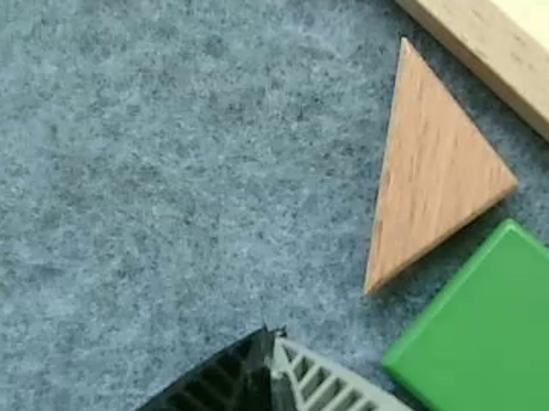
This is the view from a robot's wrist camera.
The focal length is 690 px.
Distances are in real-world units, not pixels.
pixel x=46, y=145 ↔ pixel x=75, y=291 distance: 3.0 cm
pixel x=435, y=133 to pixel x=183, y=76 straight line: 5.2 cm
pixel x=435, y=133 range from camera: 12.1 cm
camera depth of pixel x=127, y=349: 13.4 cm
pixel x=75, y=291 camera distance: 13.8 cm
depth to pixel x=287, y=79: 13.6 cm
